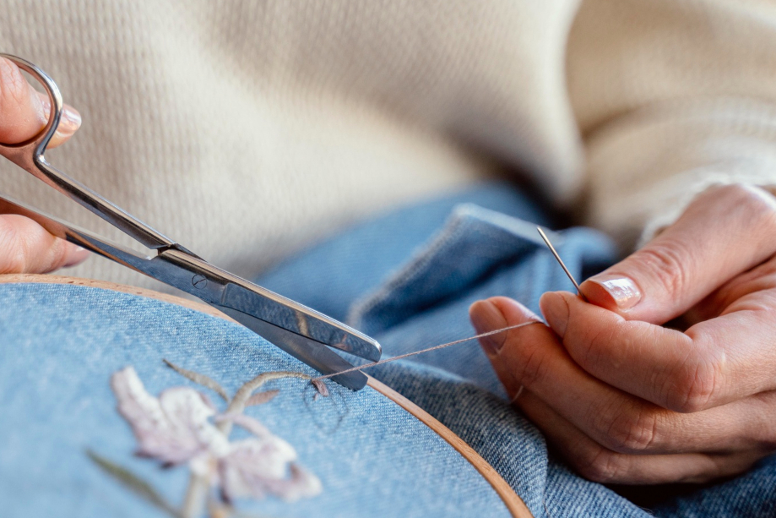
What gripper opening do I need for the sewing needle? I need it in millimeters. -> 1
How far from the sewing needle at pixel (561, 263) is the metal scissors at pixel (170, 257)? I need it in millimeters. -> 101
Report the depth value at the sewing needle. I need it in millimeters. -> 250
